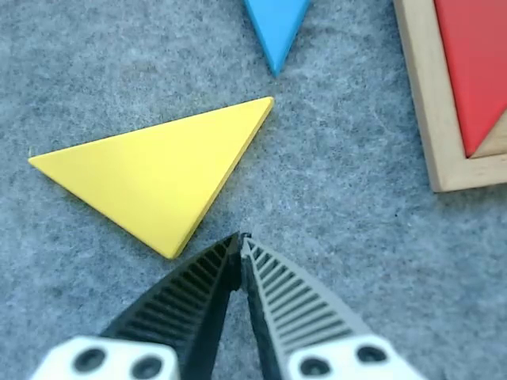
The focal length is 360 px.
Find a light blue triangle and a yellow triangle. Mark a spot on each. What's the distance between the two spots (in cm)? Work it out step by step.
Light blue triangle: at (276, 24), depth: about 12.3 cm
Yellow triangle: at (158, 177), depth: about 12.4 cm
Offset across the image: about 6.6 cm
Depth offset = 12.4 - 12.3 = 0.1 cm
Straight-line distance = sqrt(offset across the image^2 + depth offset^2) = sqrt(6.6^2 + 0.1^2) = 6.6 cm
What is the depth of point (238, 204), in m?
0.130
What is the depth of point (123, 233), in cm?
13.4
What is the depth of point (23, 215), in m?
0.138
